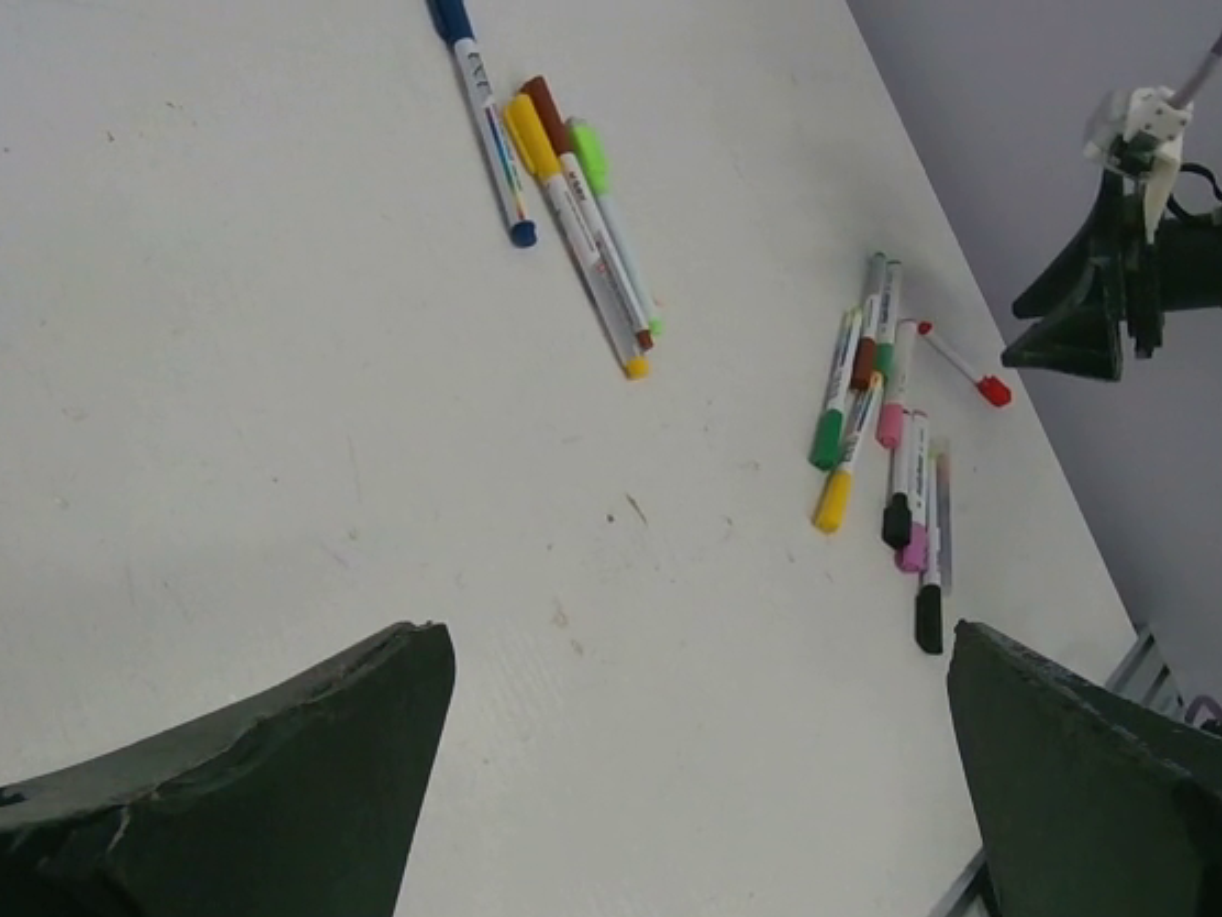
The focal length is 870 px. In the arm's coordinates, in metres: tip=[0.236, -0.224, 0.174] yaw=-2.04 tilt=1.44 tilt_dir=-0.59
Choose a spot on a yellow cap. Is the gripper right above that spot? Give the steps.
Yellow cap: at (524, 122)
Where the gripper would land: (336, 791)
Error right in the image: about 0.012 m
Error up in the image: about 0.300 m
Image right, in the arm's axes = (cos(yaw), sin(yaw)) = (cos(-2.04), sin(-2.04)) = (-0.452, -0.892)
Image up, in the arm's axes = (-sin(yaw), cos(yaw)) = (0.892, -0.452)
Move = error right * image right + error up * image up = 0.012 * (-0.452, -0.892) + 0.300 * (0.892, -0.452) = (0.262, -0.146) m
Goal = tip + move = (0.236, -0.224) + (0.262, -0.146) = (0.498, -0.370) m
Length of the move = sqrt(0.262^2 + (-0.146)^2) = 0.300 m
Lined up (within 0.02 m)? 0.300 >= 0.02, so no
